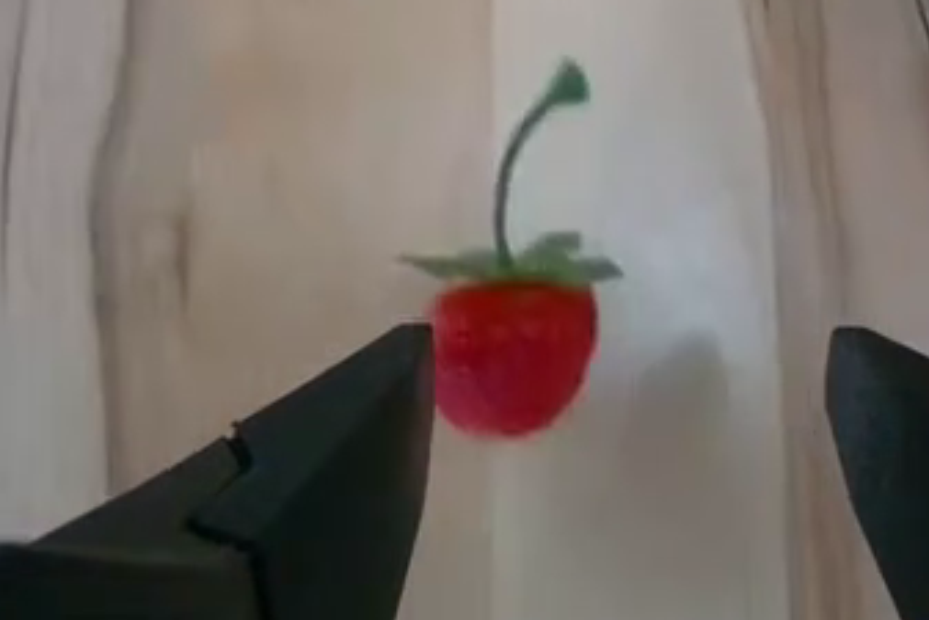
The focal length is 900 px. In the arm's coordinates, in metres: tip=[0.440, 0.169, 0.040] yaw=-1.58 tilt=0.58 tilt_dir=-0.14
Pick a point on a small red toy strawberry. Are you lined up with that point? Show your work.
Small red toy strawberry: at (511, 318)
Going straight down, the gripper lands at: (607, 370)
Gap right in the image ~ -0.015 m
Gap up in the image ~ 0.006 m
Image right, in the arm's axes = (cos(yaw), sin(yaw)) = (cos(-1.58), sin(-1.58)) = (-0.009, -1.000)
Image up, in the arm's axes = (-sin(yaw), cos(yaw)) = (1.000, -0.009)
Move = gap right * image right + gap up * image up = -0.015 * (-0.009, -1.000) + 0.006 * (1.000, -0.009) = (0.006, 0.015) m
Goal = tip + move = (0.440, 0.169) + (0.006, 0.015) = (0.446, 0.184) m
Length of the move = sqrt(0.006**2 + 0.015**2) = 0.016 m
Lined up (within 0.02 m)? 0.016 < 0.02, so yes
